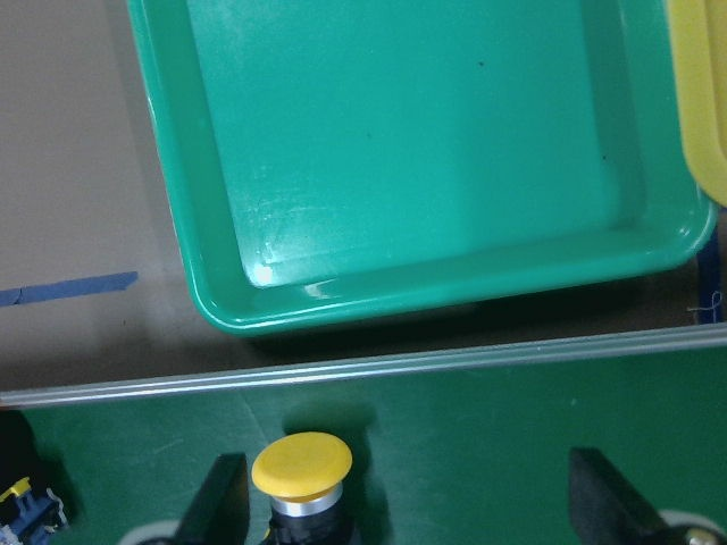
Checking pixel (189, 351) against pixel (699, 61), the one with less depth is pixel (699, 61).
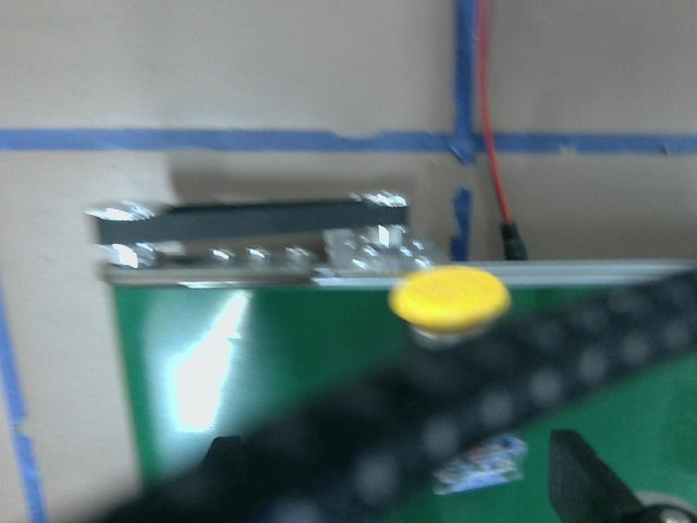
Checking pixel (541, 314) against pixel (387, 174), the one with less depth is pixel (541, 314).
